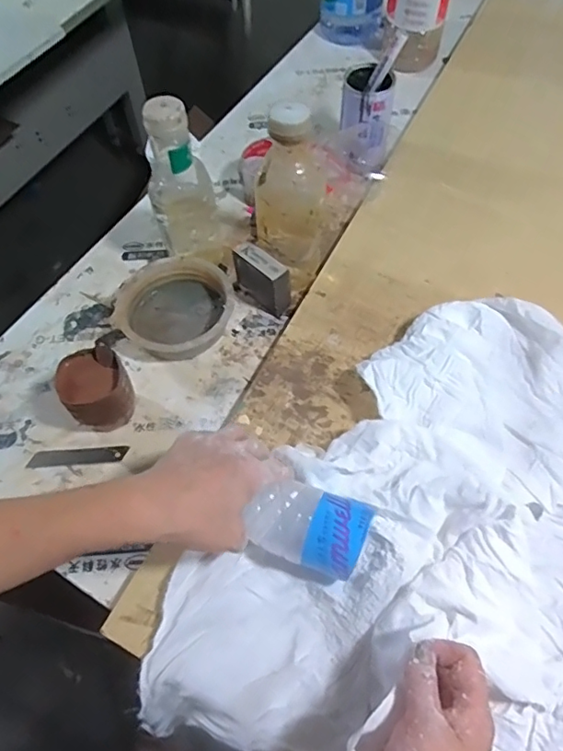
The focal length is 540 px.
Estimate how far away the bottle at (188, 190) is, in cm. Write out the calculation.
Endpoints: (154, 96), (201, 259)
Actual size ≈ 18.5 cm
Size in the image = √((201 - 154)² + (259 - 96)²) = 170 px
Depth = focal length · actual size / size in the image = 540 · 18.5 / 170 = 58.8 cm
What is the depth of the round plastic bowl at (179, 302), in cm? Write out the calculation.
Endpoints: (113, 308), (233, 308)
Actual size ≈ 13.8 cm
Size in the image = 233 - 113 = 120 px
Depth = focal length · actual size / size in the image = 540 · 13.8 / 120 = 62.1 cm
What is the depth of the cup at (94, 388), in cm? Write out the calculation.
Endpoints: (78, 351), (112, 430)
Actual size ≈ 8.7 cm
Size in the image = √((112 - 78)² + (430 - 351)²) = 86 px
Depth = focal length · actual size / size in the image = 540 · 8.7 / 86 = 54.6 cm
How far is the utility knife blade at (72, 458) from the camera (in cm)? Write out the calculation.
Endpoints: (29, 460), (126, 453)
Actual size ≈ 9.9 cm
Size in the image = √((126 - 29)² + (460 - 453)²) = 97 px
Depth = focal length · actual size / size in the image = 540 · 9.9 / 97 = 55.1 cm
